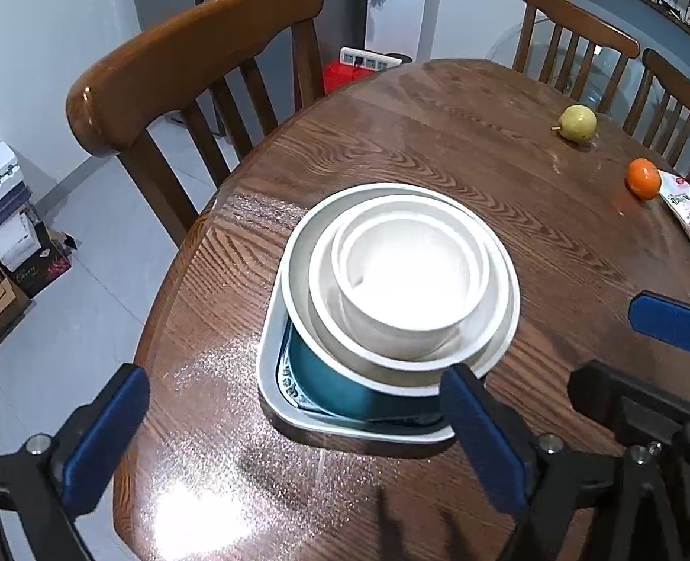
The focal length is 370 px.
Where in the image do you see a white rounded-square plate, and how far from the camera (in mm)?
(297, 411), 199 mm

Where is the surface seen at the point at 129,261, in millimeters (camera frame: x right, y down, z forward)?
(-770, -63, 1140)

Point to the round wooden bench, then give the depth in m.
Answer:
(445, 138), 0.397 m

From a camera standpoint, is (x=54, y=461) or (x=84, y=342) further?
(x=84, y=342)

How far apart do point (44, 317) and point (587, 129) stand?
5.195 ft

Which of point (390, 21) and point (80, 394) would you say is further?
point (390, 21)

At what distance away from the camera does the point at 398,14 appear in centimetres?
110.9

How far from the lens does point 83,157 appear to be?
130.7 centimetres

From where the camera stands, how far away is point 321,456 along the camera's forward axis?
211mm

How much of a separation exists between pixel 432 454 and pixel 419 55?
4.806ft

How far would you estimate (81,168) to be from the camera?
1.310m

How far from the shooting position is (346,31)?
1.196 metres

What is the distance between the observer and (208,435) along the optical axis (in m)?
0.209

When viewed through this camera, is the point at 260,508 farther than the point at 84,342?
No

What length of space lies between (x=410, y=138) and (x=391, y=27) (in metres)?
1.138

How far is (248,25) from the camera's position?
14.70 inches

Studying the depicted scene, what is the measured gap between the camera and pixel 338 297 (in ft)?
0.644

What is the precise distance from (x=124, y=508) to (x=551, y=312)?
364 mm

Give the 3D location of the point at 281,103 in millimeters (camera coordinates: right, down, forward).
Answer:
(-218, -642, 1191)
